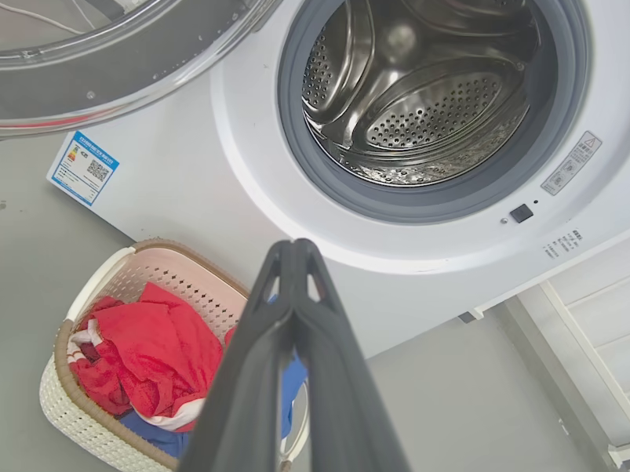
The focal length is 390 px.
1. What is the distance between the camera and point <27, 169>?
58.2cm, roughly.
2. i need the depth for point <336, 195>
53.1cm.
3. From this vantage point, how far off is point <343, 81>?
78.8cm from the camera.
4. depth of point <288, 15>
Roughly 40.5cm.
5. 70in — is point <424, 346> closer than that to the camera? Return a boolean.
true
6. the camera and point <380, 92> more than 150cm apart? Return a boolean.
false
